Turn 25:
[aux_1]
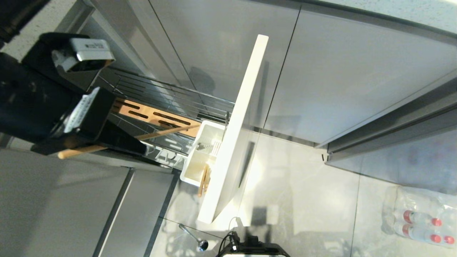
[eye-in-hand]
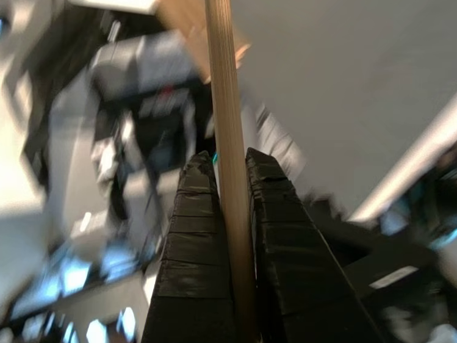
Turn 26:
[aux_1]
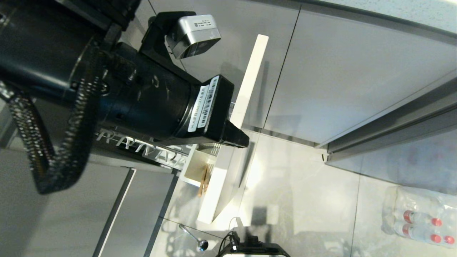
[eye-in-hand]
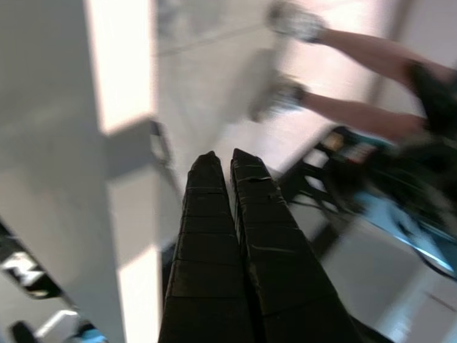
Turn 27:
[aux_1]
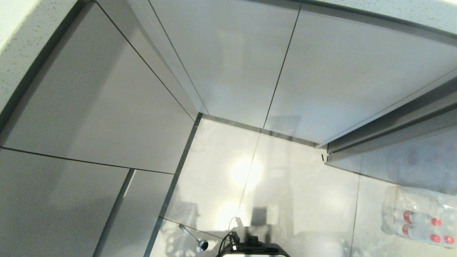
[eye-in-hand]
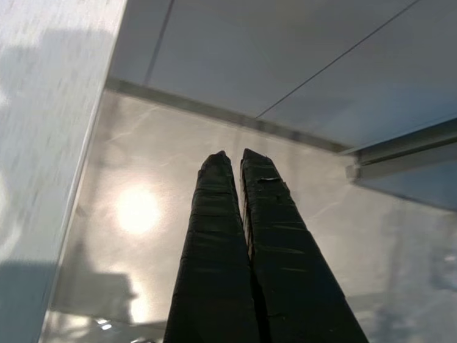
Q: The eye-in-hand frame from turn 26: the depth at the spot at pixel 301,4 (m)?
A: The spot at pixel 301,4 sits about 1.574 m away.
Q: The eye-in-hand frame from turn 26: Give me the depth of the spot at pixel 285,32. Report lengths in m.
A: The depth is 1.535 m.
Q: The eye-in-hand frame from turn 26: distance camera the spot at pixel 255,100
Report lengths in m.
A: Somewhere near 1.636 m.
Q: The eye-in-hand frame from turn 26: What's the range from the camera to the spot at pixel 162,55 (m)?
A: The camera is 1.155 m from the spot at pixel 162,55.
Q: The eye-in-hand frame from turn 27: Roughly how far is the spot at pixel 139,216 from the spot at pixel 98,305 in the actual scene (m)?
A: Just about 0.254 m.
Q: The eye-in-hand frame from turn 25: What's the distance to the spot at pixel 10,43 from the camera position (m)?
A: Roughly 0.806 m from the viewpoint.
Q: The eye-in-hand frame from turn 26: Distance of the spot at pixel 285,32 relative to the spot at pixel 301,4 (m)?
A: I get 0.141 m.
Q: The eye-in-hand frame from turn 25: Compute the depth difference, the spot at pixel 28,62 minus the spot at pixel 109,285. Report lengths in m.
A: About 0.315 m further away.
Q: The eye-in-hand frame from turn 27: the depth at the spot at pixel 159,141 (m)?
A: It's roughly 1.112 m from the lens.
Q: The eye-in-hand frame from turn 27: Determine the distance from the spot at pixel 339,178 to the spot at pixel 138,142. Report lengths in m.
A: About 0.636 m apart.
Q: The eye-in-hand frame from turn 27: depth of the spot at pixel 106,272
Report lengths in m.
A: It's 1.010 m away.
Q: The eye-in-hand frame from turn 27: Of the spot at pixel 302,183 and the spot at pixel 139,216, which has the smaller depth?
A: The spot at pixel 139,216, it seems.
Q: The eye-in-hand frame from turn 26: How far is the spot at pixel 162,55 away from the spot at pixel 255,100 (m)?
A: They're about 0.569 m apart.
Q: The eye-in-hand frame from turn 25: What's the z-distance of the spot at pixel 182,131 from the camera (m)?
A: Close to 0.895 m.
